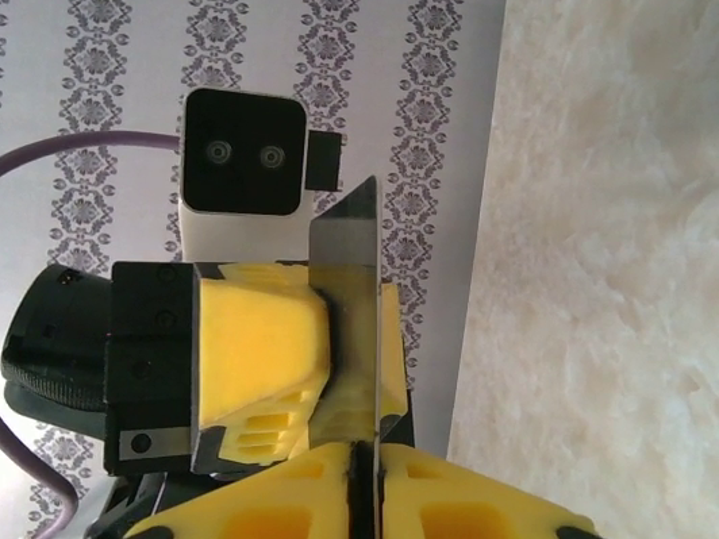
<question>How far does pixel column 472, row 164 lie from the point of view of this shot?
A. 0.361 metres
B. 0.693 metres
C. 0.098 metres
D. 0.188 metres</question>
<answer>B</answer>
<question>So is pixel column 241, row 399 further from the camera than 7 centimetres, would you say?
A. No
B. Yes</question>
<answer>B</answer>
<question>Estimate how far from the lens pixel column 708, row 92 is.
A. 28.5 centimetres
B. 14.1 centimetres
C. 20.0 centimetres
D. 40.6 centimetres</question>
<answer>A</answer>
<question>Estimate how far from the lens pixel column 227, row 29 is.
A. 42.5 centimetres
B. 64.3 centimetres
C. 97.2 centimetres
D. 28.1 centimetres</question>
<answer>B</answer>
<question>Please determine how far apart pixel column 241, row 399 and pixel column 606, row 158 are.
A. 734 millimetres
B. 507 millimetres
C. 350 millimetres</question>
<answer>C</answer>
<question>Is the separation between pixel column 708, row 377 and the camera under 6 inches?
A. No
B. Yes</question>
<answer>A</answer>
